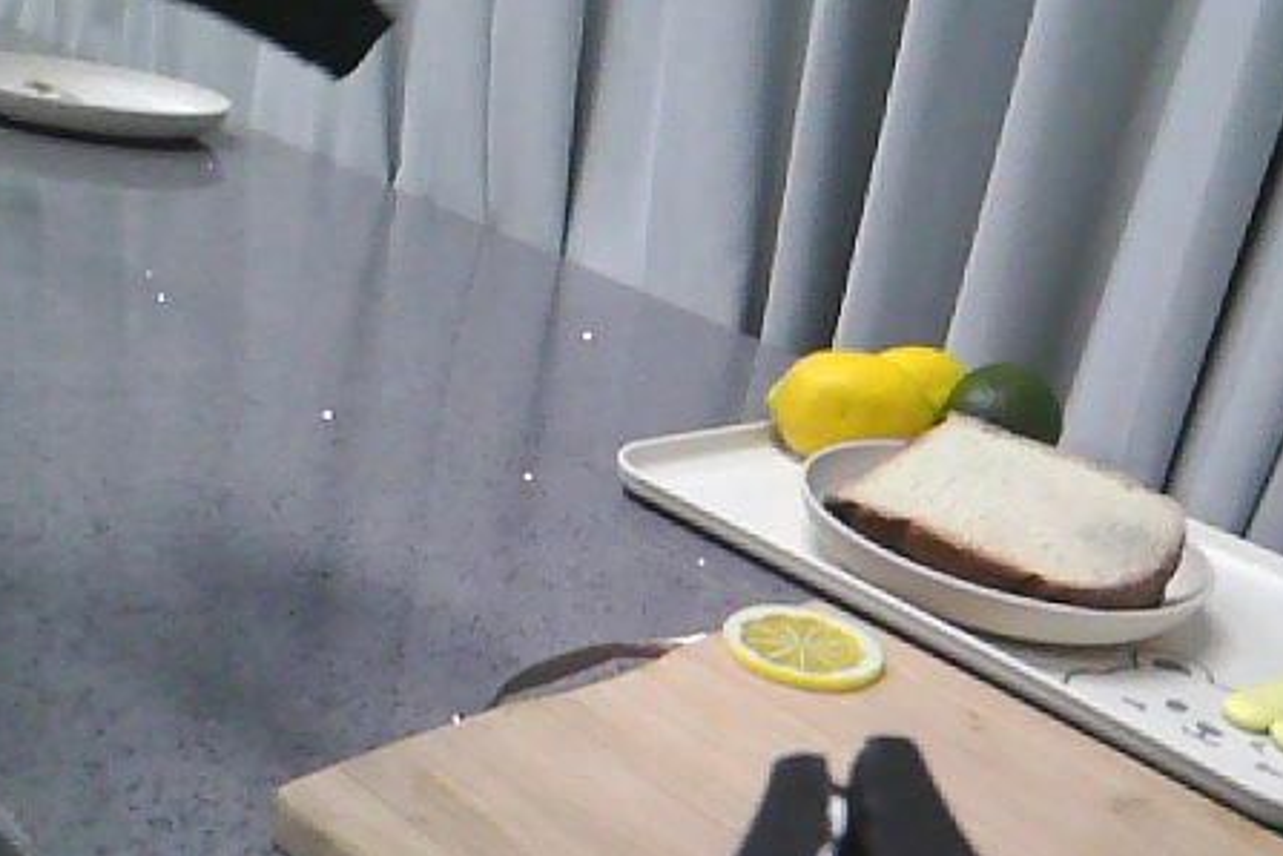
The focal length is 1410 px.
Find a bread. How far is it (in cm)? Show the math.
Position in the image: (977, 501)
Opposite edges: (876, 465), (1173, 571)
Size in the image = √((1173 - 876)² + (571 - 465)²) = 315 px
Real size ≈ 13.9 cm
Distance = focal length × real size / size in the image = 1410 × 13.9 / 315 = 62.2 cm
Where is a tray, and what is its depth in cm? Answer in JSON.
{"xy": [1278, 616], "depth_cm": 68.9}
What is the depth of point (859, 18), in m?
0.961
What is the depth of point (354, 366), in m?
0.762
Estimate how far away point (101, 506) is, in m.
0.539
